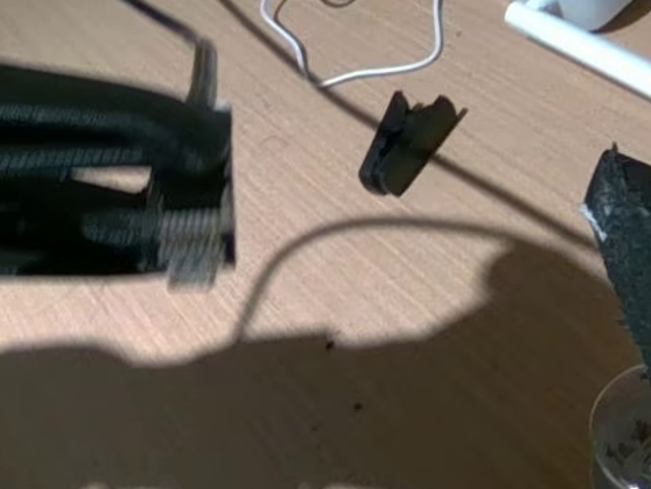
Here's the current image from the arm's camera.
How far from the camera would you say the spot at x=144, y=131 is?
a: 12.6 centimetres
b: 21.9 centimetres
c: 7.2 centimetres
a
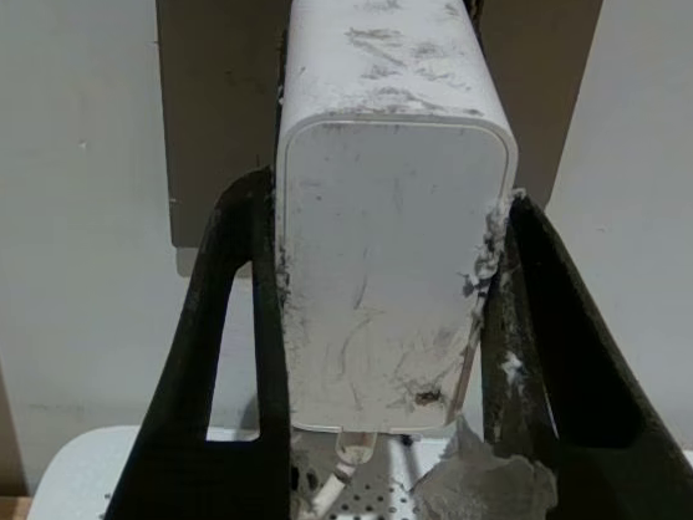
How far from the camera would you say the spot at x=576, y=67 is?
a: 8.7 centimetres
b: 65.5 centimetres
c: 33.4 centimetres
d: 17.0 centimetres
d
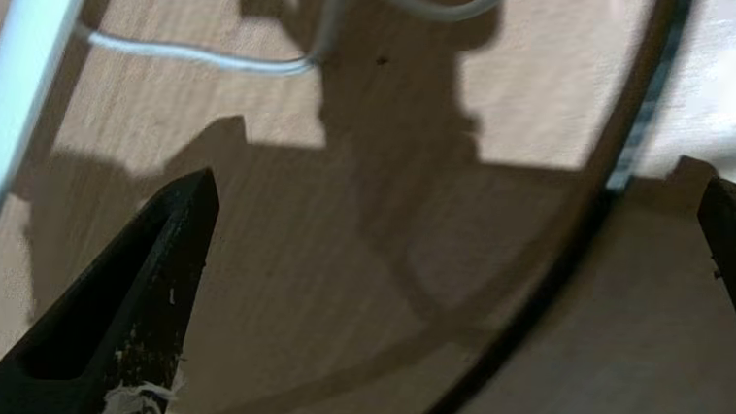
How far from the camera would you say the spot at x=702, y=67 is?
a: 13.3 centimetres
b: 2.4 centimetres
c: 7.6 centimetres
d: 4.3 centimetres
a
